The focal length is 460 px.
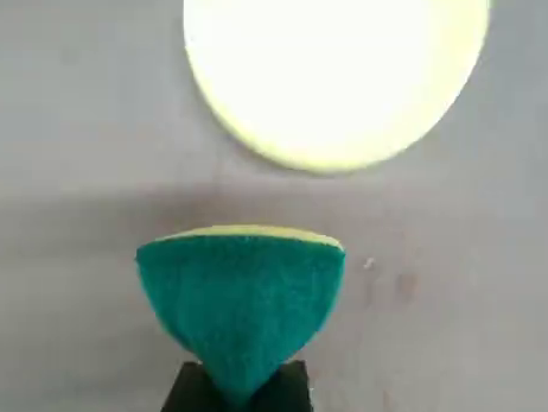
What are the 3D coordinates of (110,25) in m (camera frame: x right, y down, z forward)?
(-0.079, -0.087, 0.229)

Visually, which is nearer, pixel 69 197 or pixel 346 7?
pixel 346 7

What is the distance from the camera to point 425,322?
0.260 meters

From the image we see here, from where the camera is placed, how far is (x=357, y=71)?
0.219 m

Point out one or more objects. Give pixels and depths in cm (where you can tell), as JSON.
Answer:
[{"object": "small yellow dish", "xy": [333, 52]}, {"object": "sponge", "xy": [241, 304], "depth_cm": 12.6}]

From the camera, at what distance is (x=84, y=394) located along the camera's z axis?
0.257 m

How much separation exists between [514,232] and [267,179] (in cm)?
14.0

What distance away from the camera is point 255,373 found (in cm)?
12.4

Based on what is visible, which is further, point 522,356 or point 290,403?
point 522,356

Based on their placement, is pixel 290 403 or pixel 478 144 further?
pixel 478 144

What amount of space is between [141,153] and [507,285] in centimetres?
21.5

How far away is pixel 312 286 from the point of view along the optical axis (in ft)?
0.426

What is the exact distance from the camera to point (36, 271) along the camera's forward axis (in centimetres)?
24.5

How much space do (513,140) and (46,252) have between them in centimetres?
25.6

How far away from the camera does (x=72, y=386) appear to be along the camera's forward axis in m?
0.256

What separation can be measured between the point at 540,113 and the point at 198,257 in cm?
20.9

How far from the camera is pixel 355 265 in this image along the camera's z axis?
253 millimetres

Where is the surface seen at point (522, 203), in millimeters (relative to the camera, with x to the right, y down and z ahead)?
(137, -1, 252)
